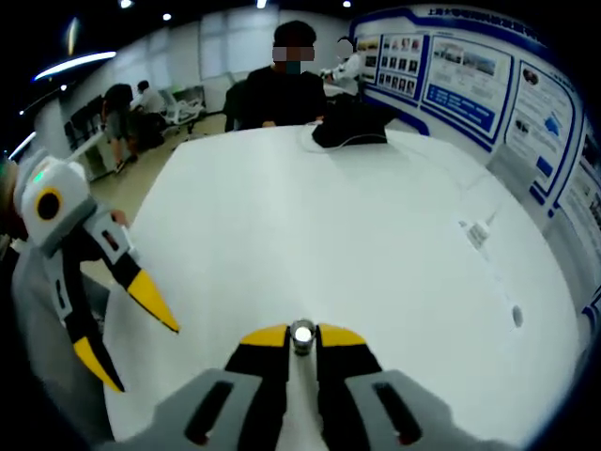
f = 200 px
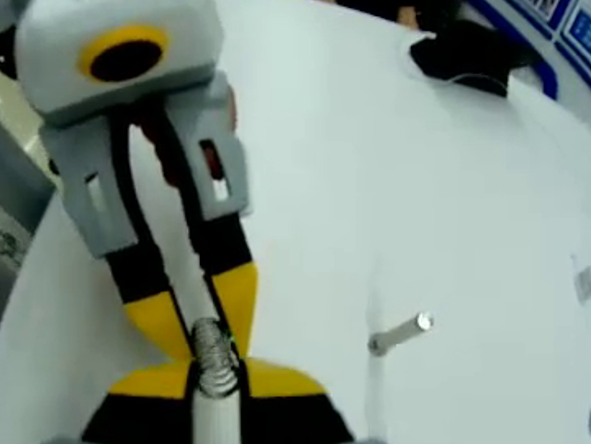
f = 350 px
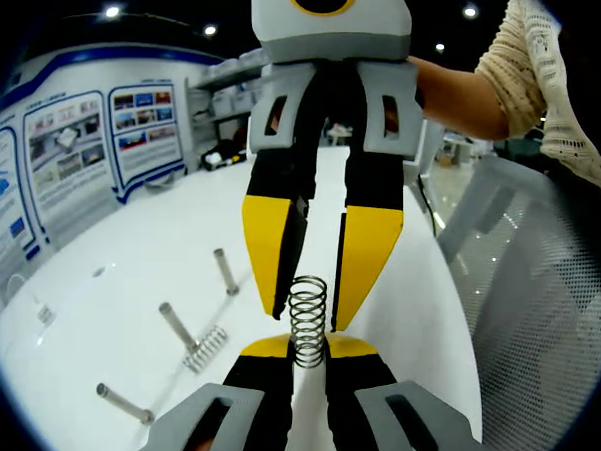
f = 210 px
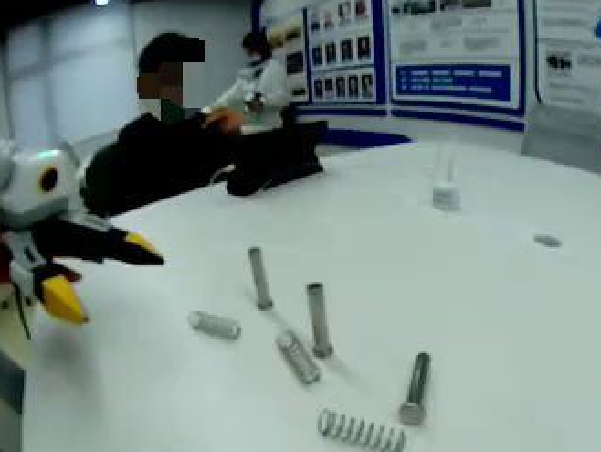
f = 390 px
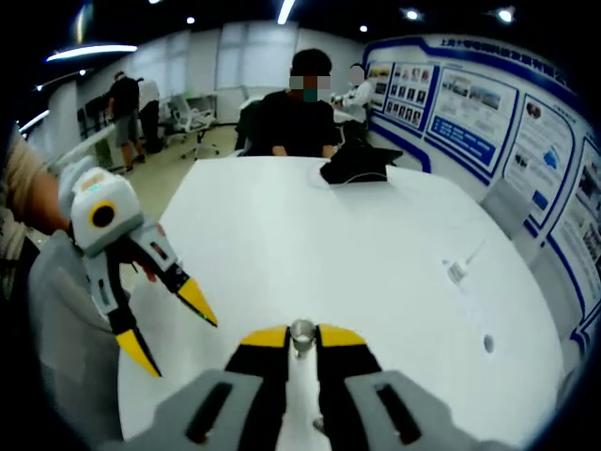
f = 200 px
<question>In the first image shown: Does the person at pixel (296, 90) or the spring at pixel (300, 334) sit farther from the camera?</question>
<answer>person</answer>
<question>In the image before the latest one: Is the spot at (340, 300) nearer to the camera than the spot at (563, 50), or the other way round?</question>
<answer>spot at (340, 300)</answer>
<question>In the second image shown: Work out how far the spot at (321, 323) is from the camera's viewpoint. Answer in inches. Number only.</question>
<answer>8.9</answer>
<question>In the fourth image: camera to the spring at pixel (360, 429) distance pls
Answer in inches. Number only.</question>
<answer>7.9</answer>
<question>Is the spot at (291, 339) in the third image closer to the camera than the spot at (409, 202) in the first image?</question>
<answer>yep</answer>
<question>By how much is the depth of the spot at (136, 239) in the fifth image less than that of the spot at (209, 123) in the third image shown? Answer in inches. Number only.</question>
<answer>99.1</answer>
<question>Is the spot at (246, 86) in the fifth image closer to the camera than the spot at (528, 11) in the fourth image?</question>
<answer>nope</answer>
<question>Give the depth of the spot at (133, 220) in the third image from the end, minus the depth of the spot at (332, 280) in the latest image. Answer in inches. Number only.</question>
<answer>9.8</answer>
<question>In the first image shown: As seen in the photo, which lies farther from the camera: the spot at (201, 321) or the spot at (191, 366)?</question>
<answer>spot at (201, 321)</answer>
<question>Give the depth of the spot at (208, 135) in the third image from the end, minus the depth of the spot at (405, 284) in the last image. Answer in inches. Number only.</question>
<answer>93.4</answer>
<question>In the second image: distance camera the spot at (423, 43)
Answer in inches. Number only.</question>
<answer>18.1</answer>
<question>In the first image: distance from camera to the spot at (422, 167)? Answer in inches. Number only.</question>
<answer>16.6</answer>
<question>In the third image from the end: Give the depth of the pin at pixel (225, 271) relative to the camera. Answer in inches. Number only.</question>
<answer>8.4</answer>
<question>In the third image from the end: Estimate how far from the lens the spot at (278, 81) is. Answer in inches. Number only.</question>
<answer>3.6</answer>
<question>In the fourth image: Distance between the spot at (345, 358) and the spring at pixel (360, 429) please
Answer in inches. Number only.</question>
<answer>2.8</answer>
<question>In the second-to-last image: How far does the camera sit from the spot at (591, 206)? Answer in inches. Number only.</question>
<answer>21.2</answer>
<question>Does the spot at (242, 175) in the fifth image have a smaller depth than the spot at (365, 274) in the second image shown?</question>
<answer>nope</answer>
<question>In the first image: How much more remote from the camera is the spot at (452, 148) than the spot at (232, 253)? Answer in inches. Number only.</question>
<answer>15.3</answer>
